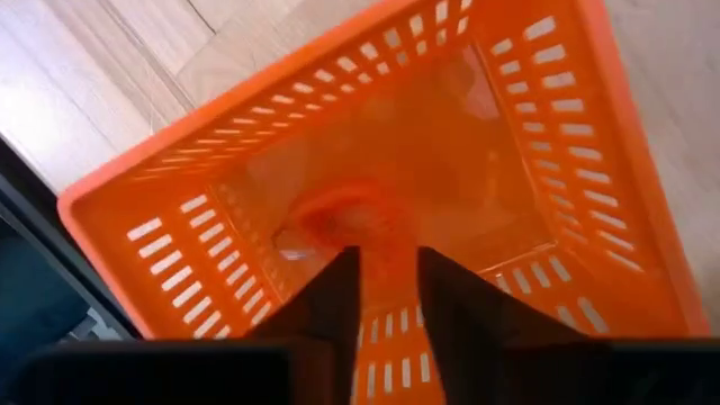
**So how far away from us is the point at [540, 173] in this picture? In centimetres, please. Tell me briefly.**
Seen from the camera, the point at [540, 173] lies at a depth of 13.9 centimetres.

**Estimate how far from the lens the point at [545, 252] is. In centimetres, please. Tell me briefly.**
The point at [545, 252] has a depth from the camera of 15.1 centimetres.

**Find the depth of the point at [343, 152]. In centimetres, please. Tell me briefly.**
From the viewpoint of this photo, the point at [343, 152] is 15.1 centimetres away.

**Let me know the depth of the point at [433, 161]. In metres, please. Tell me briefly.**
The point at [433, 161] lies at roughly 0.147 metres from the camera.

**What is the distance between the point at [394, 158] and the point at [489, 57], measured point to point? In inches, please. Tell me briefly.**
Measured in 3D, the distance from the point at [394, 158] to the point at [489, 57] is 2.0 inches.

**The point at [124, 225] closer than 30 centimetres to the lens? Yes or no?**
Yes.

